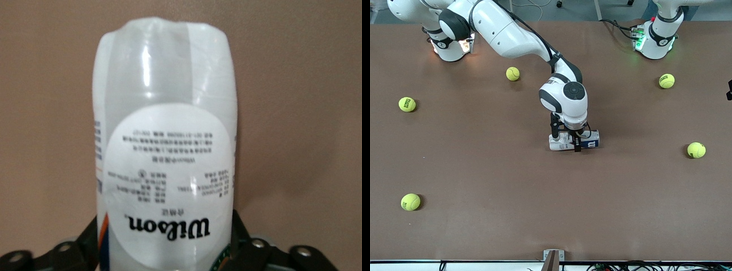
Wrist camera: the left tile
In the wrist camera's image, what's the vertical gap between the tennis can near <164, 141> and the gripper's pointing direction (centimetres)?

6.5 cm up.

